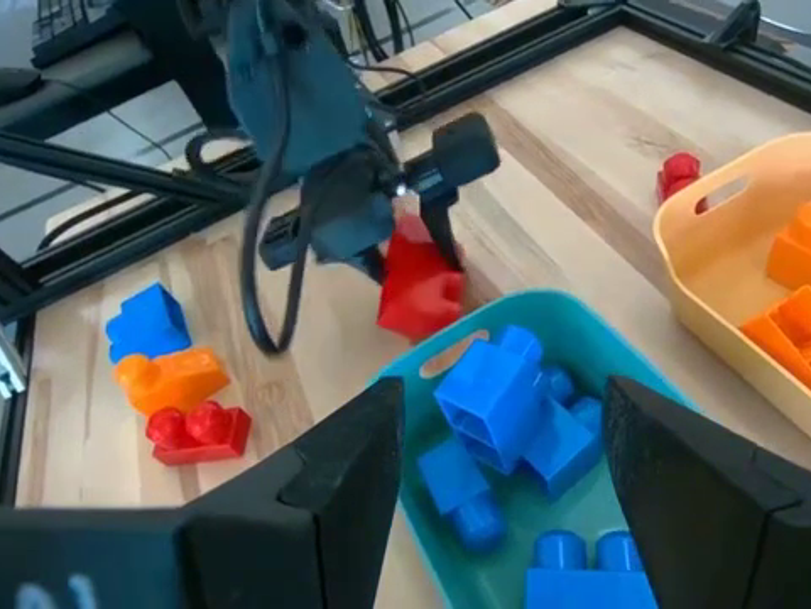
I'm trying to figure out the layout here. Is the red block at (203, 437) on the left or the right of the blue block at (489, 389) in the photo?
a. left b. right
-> a
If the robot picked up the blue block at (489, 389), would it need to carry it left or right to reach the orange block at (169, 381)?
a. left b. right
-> a
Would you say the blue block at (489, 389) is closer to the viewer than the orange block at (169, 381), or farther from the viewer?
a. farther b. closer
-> b
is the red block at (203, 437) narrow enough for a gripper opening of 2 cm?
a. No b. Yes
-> a
